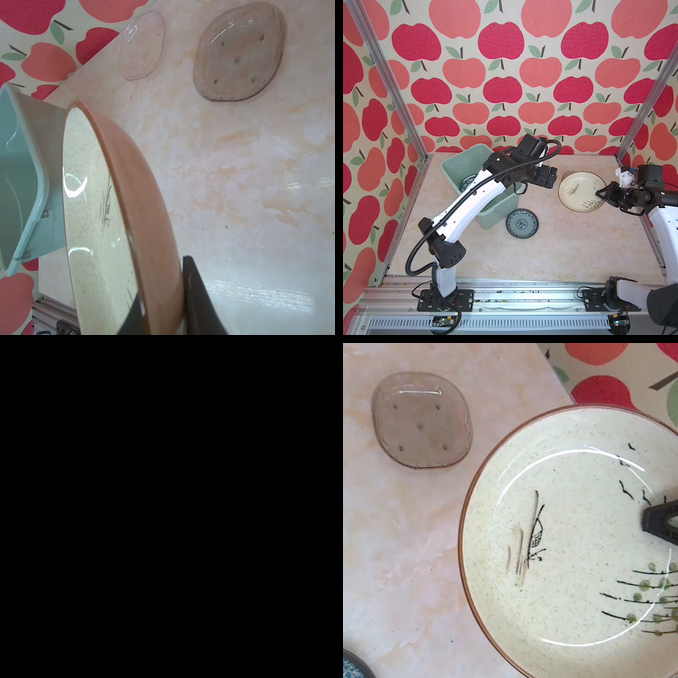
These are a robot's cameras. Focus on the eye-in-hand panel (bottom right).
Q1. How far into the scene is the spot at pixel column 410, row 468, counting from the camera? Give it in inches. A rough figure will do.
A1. 18 inches

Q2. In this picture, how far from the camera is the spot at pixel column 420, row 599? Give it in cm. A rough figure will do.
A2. 41 centimetres

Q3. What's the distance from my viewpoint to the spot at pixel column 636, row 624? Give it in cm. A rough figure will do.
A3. 27 centimetres

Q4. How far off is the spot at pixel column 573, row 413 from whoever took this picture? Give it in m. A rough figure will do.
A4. 0.25 metres

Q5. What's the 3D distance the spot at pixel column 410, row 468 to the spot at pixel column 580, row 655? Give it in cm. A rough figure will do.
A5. 32 centimetres

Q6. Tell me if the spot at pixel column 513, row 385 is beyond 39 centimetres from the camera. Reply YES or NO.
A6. YES

